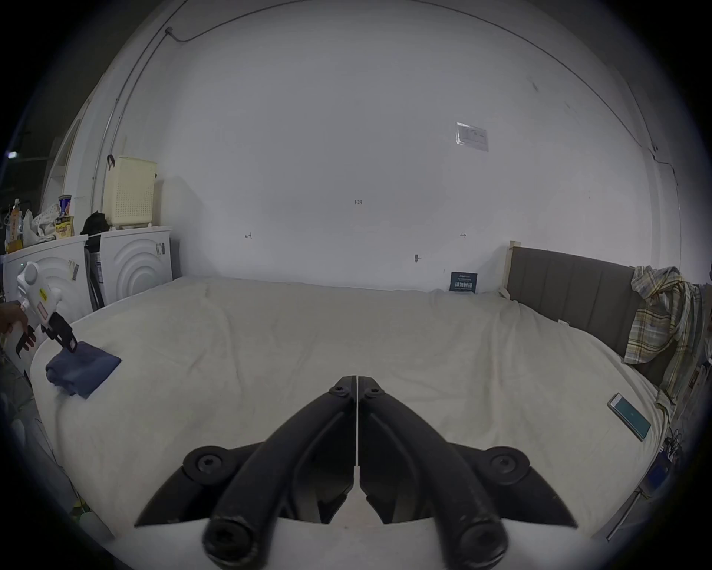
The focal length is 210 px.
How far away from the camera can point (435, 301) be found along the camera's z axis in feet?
2.954

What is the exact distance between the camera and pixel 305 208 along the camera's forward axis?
1.095m

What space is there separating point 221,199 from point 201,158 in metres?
0.406

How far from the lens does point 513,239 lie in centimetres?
107.3

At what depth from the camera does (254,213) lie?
1109 mm

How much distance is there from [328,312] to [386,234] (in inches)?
23.55

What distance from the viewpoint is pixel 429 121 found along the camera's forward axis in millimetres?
946

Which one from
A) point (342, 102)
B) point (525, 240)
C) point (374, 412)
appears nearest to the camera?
point (374, 412)

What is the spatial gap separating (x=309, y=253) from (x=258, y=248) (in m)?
0.319

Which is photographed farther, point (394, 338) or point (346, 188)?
point (346, 188)

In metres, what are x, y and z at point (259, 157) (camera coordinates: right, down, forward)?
(-0.578, -0.763, 1.033)

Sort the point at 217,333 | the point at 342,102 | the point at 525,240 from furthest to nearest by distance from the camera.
the point at 525,240
the point at 342,102
the point at 217,333

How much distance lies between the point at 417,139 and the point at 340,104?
498mm

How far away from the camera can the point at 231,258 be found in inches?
46.11

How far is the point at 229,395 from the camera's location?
0.966ft

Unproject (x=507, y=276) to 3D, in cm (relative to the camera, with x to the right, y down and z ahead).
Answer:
(90.4, -5.1, 104.5)

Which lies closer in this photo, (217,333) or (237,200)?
(217,333)

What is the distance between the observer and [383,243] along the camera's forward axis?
1.121m

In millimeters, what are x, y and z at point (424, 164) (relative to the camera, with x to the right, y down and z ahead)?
(382, -669, 1014)

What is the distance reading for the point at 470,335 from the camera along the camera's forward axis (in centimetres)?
56.3

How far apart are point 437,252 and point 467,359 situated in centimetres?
78.7

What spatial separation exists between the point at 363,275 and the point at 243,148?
110.1 centimetres

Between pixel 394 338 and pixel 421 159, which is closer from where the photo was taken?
pixel 394 338
